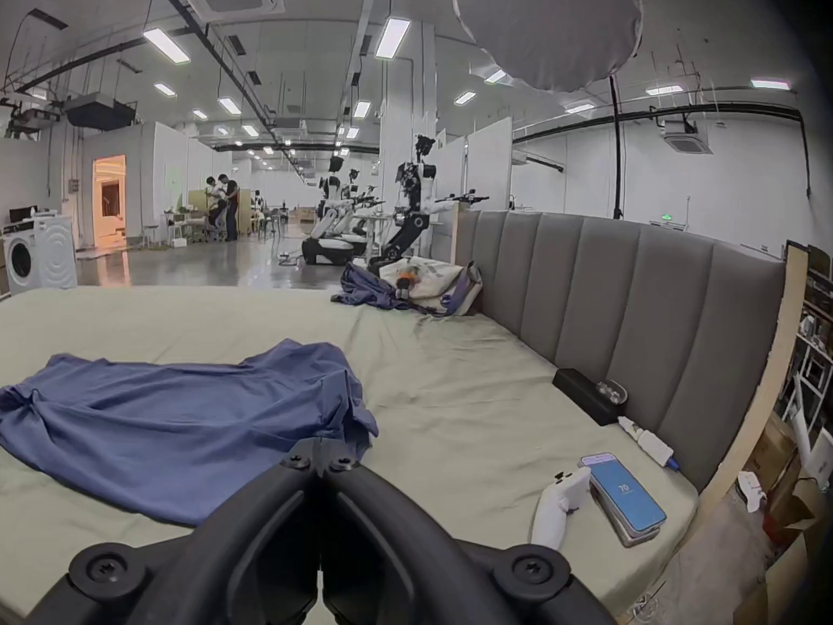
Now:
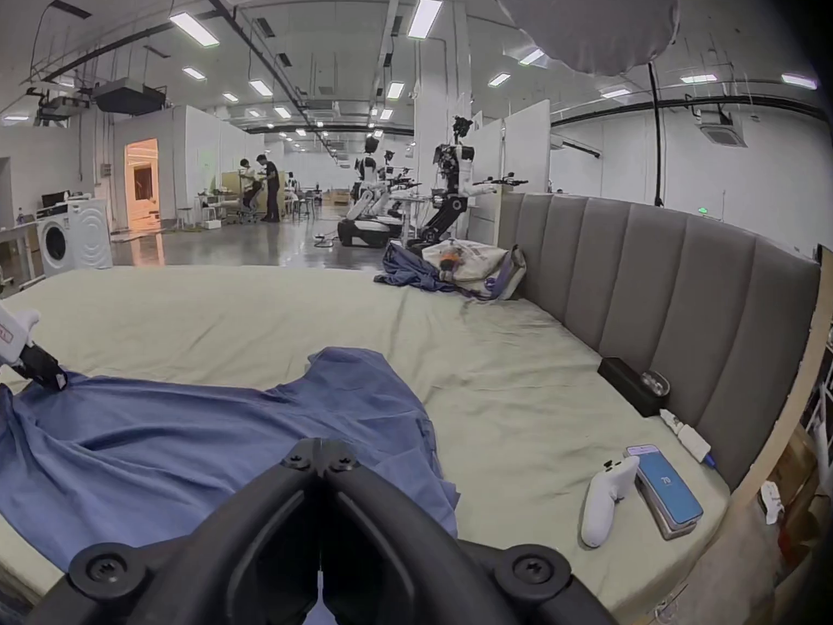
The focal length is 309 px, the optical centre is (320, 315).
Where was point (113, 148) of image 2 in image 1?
[82, 164]
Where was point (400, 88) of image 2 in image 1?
[367, 107]
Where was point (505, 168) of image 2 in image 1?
[467, 185]
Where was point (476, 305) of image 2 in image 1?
[431, 322]
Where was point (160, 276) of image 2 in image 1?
[124, 296]
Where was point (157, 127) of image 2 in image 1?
[126, 143]
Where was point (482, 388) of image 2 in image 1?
[431, 405]
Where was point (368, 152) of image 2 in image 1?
[333, 170]
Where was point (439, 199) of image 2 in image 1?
[401, 217]
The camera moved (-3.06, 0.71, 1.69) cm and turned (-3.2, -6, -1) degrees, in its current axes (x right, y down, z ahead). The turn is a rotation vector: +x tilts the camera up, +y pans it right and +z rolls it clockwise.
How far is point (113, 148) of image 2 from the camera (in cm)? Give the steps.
Match in image 1: (82, 164)
Lens distortion: too large to triangulate
Depth ≈ 583.7 cm
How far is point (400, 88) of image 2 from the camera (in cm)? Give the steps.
Match in image 1: (367, 107)
Lens distortion: too large to triangulate
Depth ≈ 549.5 cm
